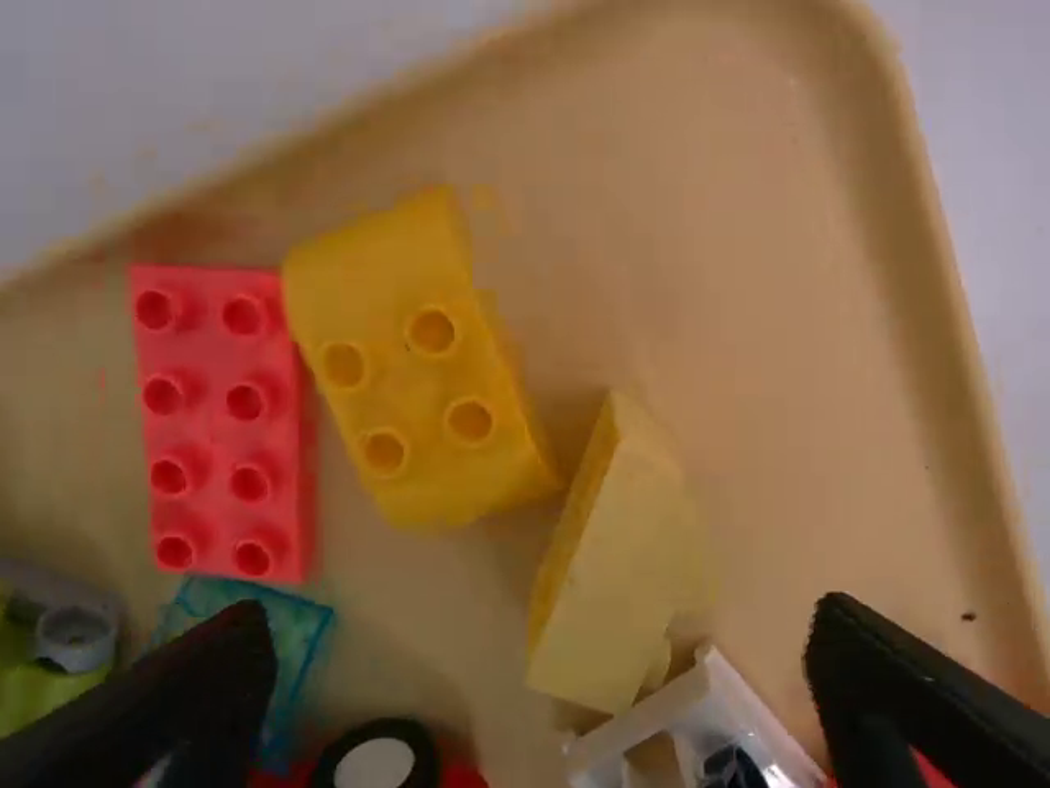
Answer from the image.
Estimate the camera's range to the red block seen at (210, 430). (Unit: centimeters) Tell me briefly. 12 cm, roughly.
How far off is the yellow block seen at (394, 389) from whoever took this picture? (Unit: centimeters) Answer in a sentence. It's 11 cm away.
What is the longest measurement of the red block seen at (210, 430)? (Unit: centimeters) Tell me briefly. Approximately 6 cm.
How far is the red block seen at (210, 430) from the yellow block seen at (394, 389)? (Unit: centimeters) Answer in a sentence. It comes to 4 cm.
